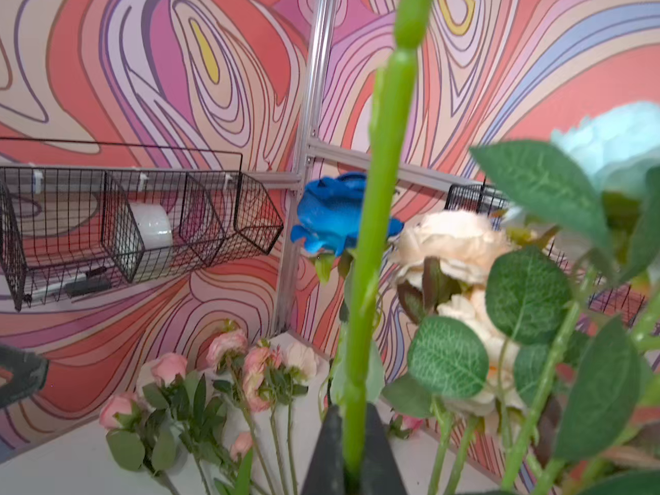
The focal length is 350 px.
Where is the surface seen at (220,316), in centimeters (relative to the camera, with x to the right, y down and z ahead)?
(-25.4, 14.9, 82.6)

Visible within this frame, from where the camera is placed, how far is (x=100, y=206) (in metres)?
0.55

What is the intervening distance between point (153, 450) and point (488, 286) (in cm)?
56.8

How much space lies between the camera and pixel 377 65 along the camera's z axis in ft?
2.33

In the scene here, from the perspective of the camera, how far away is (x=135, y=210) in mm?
493

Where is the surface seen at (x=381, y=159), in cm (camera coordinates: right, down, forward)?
(0.8, -1.3, 5.2)

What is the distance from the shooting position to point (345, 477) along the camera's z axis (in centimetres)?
7.4

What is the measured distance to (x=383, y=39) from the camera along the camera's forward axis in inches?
27.29

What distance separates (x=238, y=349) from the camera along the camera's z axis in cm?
73.9

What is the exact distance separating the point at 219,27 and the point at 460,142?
481 mm

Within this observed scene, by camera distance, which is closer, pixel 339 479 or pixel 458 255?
pixel 339 479

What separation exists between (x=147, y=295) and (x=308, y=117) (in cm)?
49.2

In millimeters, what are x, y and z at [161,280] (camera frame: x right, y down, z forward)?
(-326, 58, 690)

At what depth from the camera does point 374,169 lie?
0.176 feet

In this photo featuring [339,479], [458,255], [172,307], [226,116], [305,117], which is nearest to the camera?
[339,479]

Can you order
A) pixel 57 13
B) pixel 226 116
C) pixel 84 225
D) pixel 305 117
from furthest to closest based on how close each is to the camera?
1. pixel 305 117
2. pixel 226 116
3. pixel 84 225
4. pixel 57 13

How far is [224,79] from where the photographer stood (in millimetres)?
649

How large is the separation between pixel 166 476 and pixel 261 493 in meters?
0.14

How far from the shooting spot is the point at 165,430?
1.832ft

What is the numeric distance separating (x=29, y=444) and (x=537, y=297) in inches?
30.90

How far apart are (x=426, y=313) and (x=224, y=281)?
0.68 meters

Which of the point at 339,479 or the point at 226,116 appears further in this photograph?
the point at 226,116

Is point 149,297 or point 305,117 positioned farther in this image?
point 305,117
